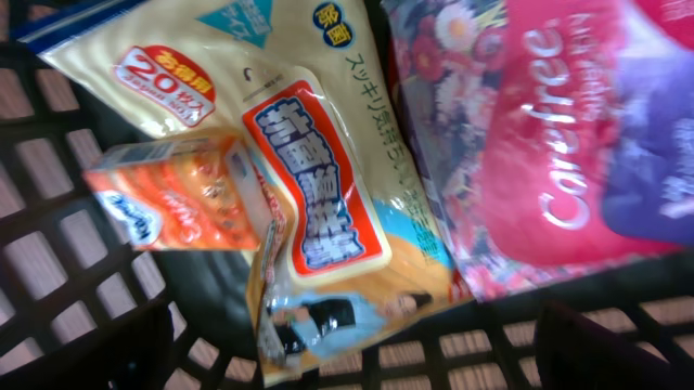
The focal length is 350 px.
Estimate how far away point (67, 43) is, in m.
0.14
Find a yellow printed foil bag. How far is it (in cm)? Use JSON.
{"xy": [258, 66], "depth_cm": 13.7}
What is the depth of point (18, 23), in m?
0.14
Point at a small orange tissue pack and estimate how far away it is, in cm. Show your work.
Pixel: (175, 185)
Opposite edges: (94, 192), (261, 192)
Size in the image = 261 − 94 = 167 px
True size ≈ 8.0 cm
Depth = focal length × true size / size in the image = 350 × 8.0 / 167 = 16.8 cm
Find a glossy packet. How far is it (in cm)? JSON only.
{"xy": [524, 79], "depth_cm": 12.0}
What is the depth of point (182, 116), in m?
0.16
